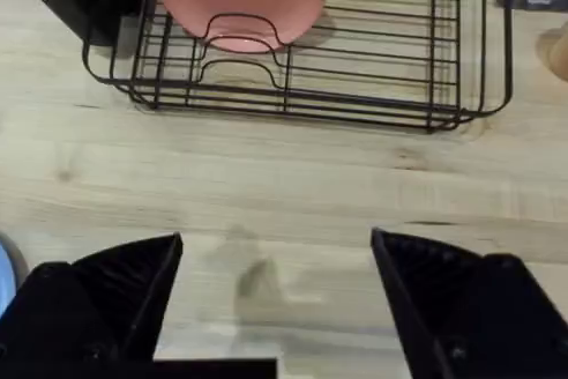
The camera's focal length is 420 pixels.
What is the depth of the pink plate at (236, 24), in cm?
45.9
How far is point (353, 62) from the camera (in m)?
0.497
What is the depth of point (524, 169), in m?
0.471
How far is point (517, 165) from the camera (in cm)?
47.2
